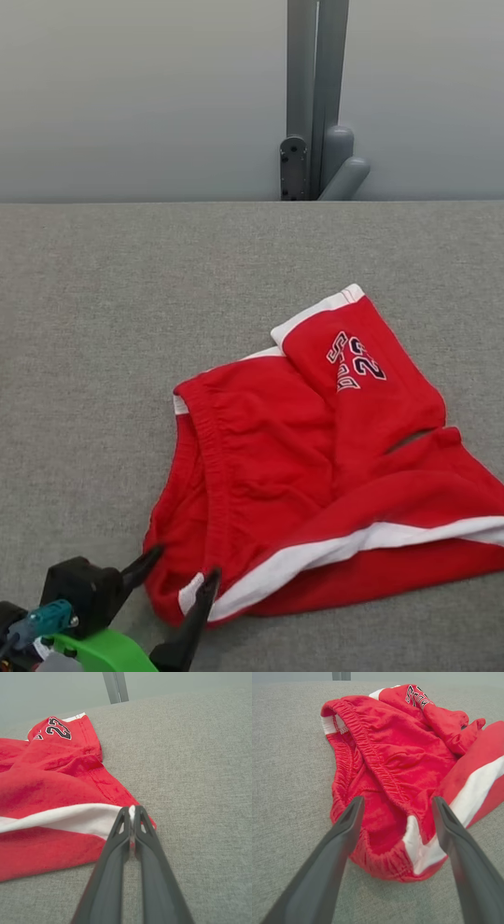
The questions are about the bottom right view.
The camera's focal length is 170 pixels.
Operator: How far into the scene is the garment at (396, 753), counting from the camera? (in cm)
Robot: 17.6 centimetres
Operator: Let me check the distance from the garment at (396, 753) to point (256, 722). (in cm)
Robot: 18.2 centimetres
Operator: Measured from the camera, is point (309, 755) farther than point (417, 904)? True or false?
Robot: True
Operator: how far away is point (256, 722) from the camera in this shot
(in cm)
Robot: 21.8 centimetres
Operator: Estimate how far from the lens point (446, 898) is. (in cm)
Robot: 13.2 centimetres
